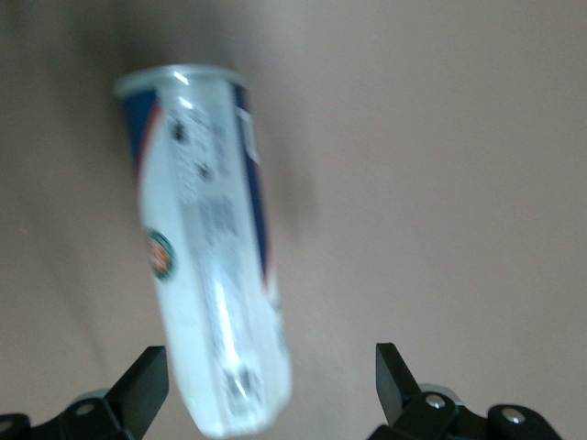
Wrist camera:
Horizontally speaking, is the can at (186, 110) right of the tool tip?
no
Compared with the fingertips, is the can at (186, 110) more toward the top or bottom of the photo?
The can at (186, 110) is nearer the top of the photo than the fingertips.
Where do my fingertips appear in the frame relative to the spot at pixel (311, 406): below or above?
The fingertips appear above the spot at pixel (311, 406) in the frame.
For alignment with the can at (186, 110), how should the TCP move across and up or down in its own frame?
Shift 4.2 cm to the left and 11.2 cm up.
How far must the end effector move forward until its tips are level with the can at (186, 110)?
The can at (186, 110): 2.0 cm.
